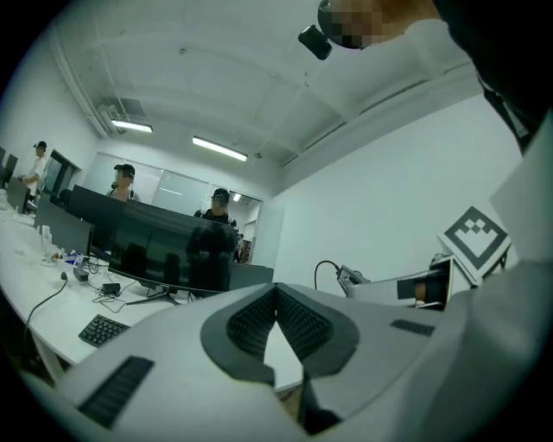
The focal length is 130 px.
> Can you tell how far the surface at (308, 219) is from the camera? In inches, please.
77 in
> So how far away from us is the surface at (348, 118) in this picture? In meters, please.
1.67 m
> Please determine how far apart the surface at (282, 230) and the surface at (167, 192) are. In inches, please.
105 in
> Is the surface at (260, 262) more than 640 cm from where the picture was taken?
No
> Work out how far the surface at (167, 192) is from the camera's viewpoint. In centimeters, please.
236 cm
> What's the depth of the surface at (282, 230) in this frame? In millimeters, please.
2565 mm
